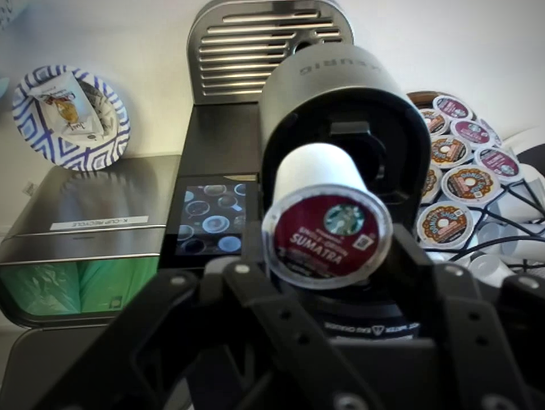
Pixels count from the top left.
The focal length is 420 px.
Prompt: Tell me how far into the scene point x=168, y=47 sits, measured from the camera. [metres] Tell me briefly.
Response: Around 0.524 meters.

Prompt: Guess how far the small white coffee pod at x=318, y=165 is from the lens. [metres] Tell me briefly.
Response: Approximately 0.162 meters.

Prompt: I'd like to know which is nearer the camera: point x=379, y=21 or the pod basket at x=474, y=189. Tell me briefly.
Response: Closer: the pod basket at x=474, y=189

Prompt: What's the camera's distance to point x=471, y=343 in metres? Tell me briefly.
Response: Roughly 0.090 meters from the viewpoint.

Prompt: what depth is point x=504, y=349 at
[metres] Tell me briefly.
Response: It's roughly 0.089 meters from the lens.

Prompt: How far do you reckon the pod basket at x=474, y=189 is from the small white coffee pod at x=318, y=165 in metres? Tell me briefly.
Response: Roughly 0.311 meters.

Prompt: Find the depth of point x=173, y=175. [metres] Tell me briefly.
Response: Depth: 0.576 meters.

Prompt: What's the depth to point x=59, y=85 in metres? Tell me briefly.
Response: It's about 0.503 meters away.

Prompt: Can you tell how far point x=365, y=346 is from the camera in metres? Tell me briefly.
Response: The camera is 0.097 meters from point x=365, y=346.

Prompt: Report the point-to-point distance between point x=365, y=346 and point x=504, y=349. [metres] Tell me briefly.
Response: 0.028 meters

